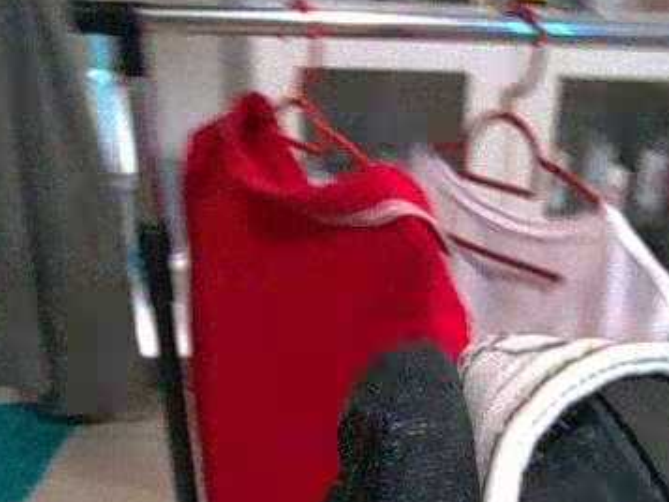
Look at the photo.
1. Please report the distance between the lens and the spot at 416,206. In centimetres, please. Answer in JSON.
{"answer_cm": 48.6}
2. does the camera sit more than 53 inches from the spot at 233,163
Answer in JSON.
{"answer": false}
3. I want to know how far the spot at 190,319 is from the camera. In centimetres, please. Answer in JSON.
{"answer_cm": 71.0}
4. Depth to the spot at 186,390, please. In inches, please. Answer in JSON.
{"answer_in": 26.7}
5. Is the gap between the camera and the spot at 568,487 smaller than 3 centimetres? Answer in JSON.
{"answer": false}
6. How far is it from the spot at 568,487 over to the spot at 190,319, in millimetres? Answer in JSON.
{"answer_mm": 668}
